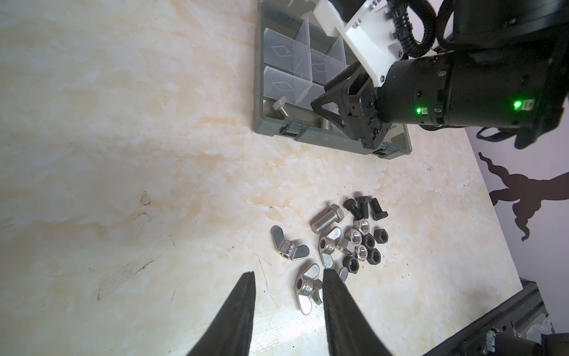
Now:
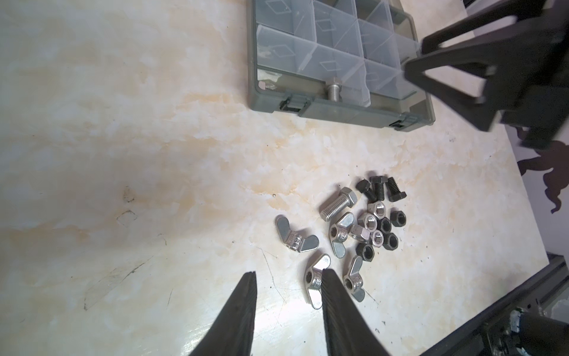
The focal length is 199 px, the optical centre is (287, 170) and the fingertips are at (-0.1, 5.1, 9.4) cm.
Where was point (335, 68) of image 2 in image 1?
[327, 103]
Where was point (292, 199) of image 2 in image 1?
[286, 212]
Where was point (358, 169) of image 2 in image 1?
[345, 189]
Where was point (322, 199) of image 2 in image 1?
[313, 213]
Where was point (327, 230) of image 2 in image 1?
[316, 242]
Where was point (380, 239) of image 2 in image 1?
[365, 254]
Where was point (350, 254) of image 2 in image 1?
[337, 265]
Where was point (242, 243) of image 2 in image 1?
[241, 248]
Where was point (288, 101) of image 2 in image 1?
[286, 127]
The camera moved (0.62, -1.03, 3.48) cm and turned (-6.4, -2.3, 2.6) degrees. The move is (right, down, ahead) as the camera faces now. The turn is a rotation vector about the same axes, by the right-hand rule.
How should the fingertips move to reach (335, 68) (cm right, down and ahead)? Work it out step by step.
Match in image 1: (327, 103)
Lens distortion: small
With the camera's turn undone = (327, 103) rotated by (6.4, 2.3, -2.6) degrees = (334, 74)
Parallax in y = 74 - 68 = 6 px, too small to triangulate
Depth by eye: about 27.6 cm
Right of the camera: about 6.6 cm
Down from the camera: about -13.1 cm
Offset = (right, down, depth) - fingertips = (6.6, -13.1, 27.6) - (-0.1, 5.1, 9.4) = (6.7, -18.2, 18.2) cm
Between the fingers? no
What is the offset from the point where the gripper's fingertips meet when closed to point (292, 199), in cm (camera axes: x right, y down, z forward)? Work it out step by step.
Match in image 1: (286, 212)
Lens distortion: small, but non-square pixels can throw off triangulation
Depth by eye: about 24.9 cm
Right of the camera: about 0.6 cm
Down from the camera: about 3.4 cm
Offset = (right, down, depth) - fingertips = (0.6, 3.4, 24.9) - (-0.1, 5.1, 9.4) = (0.7, -1.7, 15.5) cm
Between the fingers? no
